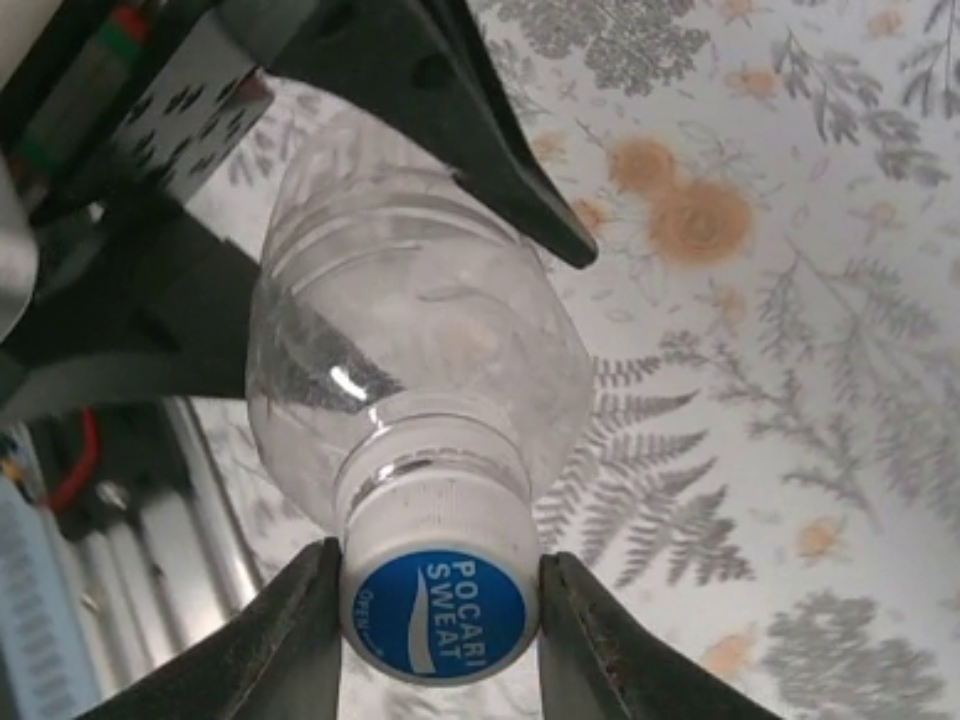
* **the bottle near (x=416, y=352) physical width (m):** 0.061
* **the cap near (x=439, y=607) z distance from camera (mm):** 136
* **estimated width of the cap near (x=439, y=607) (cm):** 2.7
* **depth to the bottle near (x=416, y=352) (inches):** 6.5
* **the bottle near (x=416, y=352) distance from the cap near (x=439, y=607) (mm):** 49
